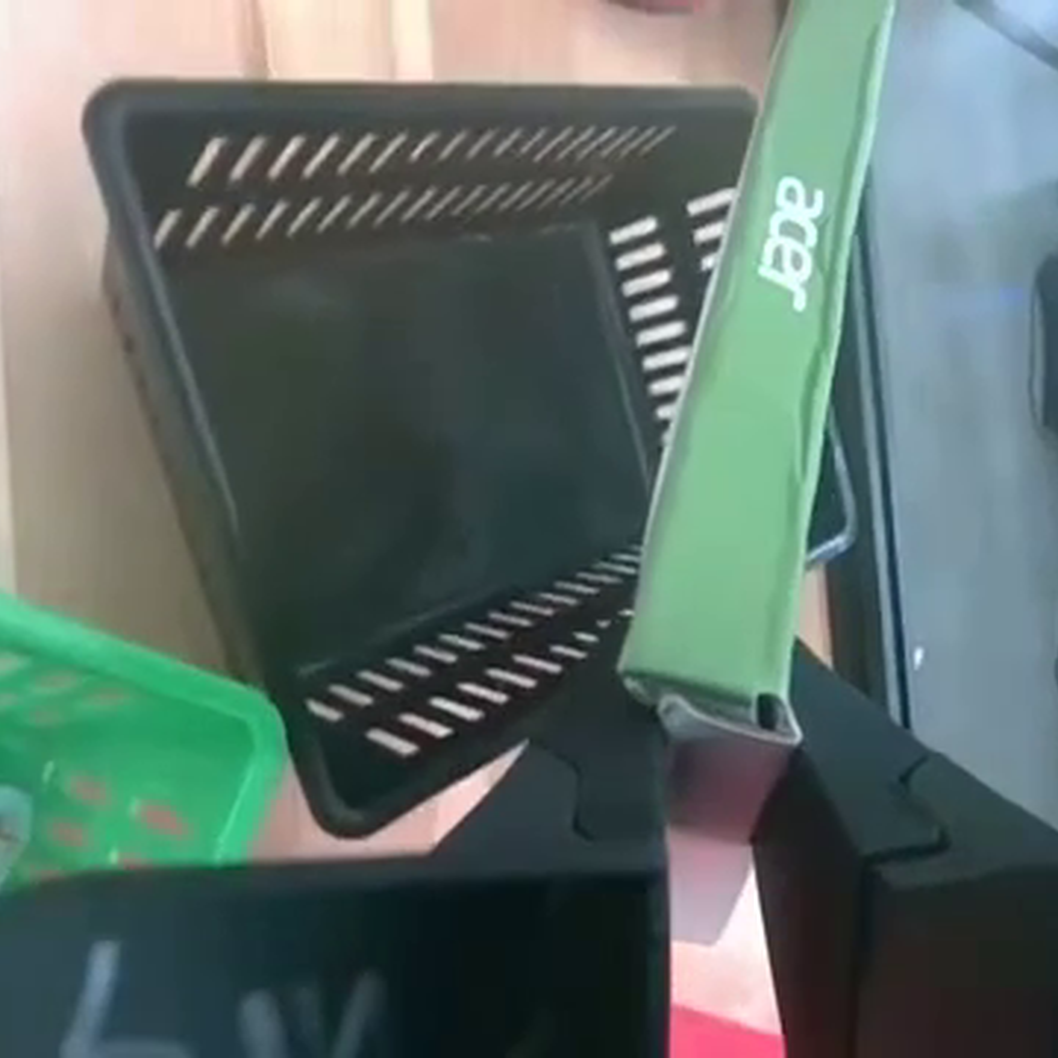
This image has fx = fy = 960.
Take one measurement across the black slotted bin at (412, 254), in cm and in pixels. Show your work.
Real span: about 12.2 cm
Opposite edges: (411, 807), (420, 87)
Apparent span = sqrt((420 - 411)^2 + (807 - 87)^2) = 720 px
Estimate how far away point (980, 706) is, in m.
2.185
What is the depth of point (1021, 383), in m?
2.492
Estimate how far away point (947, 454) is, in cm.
218.1
